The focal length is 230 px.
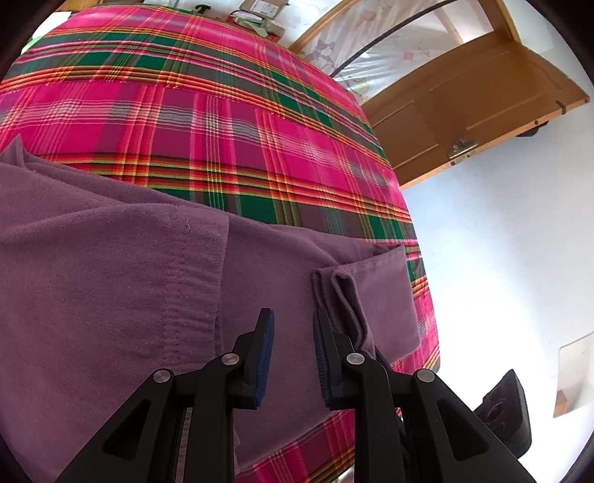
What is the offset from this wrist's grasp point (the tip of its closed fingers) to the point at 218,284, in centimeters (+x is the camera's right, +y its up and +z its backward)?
(-4.0, 2.0, 1.7)

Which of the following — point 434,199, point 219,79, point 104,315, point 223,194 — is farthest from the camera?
point 434,199

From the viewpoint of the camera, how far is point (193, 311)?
0.11 meters

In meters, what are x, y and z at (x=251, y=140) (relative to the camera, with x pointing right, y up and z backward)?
(-0.047, 0.122, -0.222)

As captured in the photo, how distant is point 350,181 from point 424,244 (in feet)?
3.83

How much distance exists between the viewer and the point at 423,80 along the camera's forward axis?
1108mm

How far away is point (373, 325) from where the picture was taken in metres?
0.21

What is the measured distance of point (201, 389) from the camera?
0.06 m

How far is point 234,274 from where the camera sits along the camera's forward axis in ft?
0.50

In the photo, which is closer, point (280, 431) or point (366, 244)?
point (280, 431)

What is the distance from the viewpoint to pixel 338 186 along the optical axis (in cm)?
29.9

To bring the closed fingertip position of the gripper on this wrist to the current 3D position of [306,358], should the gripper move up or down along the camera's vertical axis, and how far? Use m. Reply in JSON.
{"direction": "down", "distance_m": 0.047}

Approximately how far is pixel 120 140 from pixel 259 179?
137 mm

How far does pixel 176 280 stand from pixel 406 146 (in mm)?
1398

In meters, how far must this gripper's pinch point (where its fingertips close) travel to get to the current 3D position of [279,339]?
0.04

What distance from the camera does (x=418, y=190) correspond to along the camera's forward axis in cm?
130.5

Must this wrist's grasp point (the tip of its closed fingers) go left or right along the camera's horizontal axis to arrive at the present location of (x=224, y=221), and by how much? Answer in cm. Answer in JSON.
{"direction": "left", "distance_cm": 3.8}

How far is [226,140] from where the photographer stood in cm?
20.1

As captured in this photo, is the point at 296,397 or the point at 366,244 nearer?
the point at 296,397

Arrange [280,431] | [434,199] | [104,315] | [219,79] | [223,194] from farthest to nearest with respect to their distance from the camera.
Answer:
[434,199]
[219,79]
[223,194]
[280,431]
[104,315]

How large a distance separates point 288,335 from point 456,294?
4.294 feet

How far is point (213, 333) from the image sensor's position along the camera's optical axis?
4.44 inches

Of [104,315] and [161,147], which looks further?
[161,147]

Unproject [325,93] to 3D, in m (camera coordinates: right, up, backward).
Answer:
(0.065, 0.357, -0.419)

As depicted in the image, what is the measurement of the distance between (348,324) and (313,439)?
11.2 centimetres

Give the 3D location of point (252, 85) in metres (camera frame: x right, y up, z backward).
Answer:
(-0.061, 0.238, -0.258)

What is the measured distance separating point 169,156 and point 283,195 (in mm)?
116
